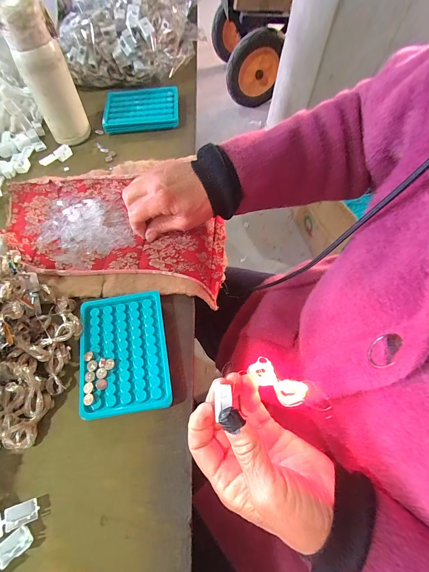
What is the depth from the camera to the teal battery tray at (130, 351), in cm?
30.3
